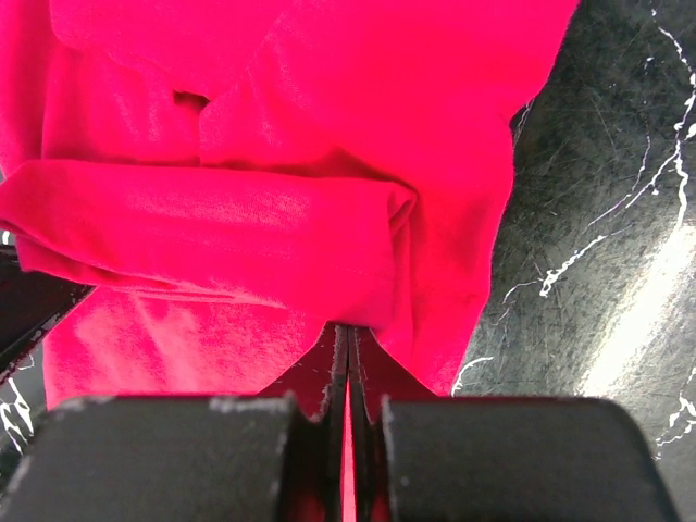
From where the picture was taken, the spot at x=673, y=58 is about 0.113 metres away.
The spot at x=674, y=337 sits 0.139 metres from the camera.
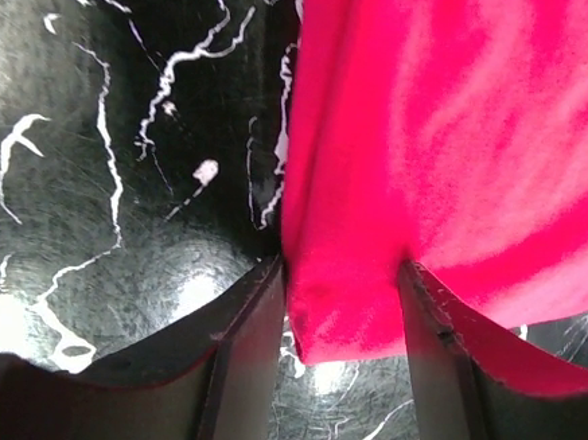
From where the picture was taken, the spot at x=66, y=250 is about 0.132 metres away.
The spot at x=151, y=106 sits 0.116 metres from the camera.
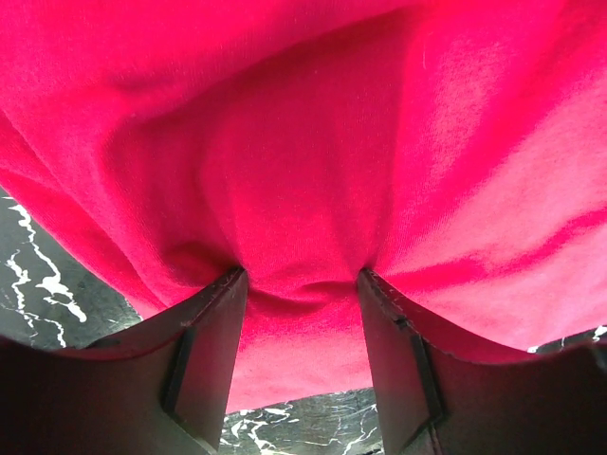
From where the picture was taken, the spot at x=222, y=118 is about 0.108 metres away.
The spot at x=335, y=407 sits 0.224 metres from the camera.
